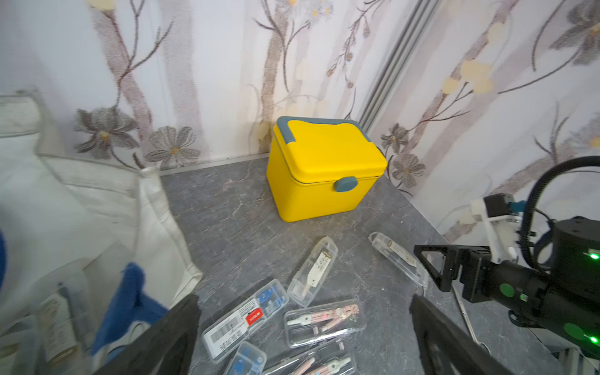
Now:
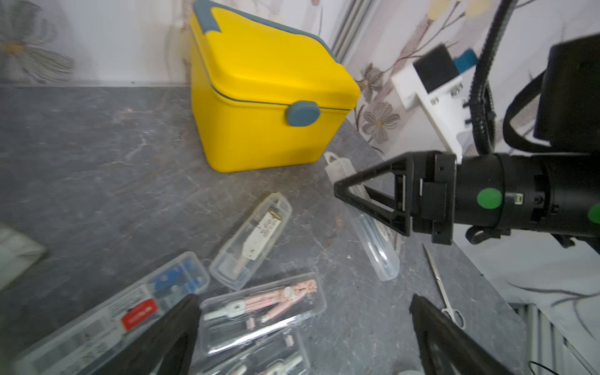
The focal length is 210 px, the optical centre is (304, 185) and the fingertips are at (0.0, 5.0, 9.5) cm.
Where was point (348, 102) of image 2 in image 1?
[379, 171]
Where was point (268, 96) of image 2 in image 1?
[325, 177]
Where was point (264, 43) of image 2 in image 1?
[321, 142]
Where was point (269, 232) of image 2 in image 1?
[323, 268]
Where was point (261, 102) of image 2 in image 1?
[320, 182]
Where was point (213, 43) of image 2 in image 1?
[292, 149]
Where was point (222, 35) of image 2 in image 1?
[296, 143]
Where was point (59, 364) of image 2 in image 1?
[221, 339]
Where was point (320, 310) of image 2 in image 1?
[361, 327]
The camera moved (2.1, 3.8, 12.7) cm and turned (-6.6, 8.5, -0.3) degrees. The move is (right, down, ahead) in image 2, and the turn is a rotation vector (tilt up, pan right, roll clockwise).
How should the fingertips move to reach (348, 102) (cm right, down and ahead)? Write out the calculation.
Same point in image 1: (379, 171)
Lens distortion: small, but non-square pixels can throw off triangulation
Estimated depth: about 29.9 cm
Right of the camera: about 6.2 cm
Down from the camera: about -11.1 cm
Offset = (right, down, depth) - fingertips = (6.2, -11.1, 29.9) - (0.0, 5.0, 9.5) = (6.2, -16.1, 20.4) cm
Between the fingers? no
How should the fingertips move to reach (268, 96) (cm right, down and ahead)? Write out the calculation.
Same point in image 1: (325, 177)
Lens distortion: small, but non-square pixels can throw off triangulation
Estimated depth: about 22.9 cm
Right of the camera: about -3.9 cm
Down from the camera: about -9.2 cm
Offset = (right, down, depth) - fingertips = (-3.9, -9.2, 22.9) - (0.0, 5.0, 9.5) = (-3.9, -14.2, 13.4) cm
Between the fingers? no
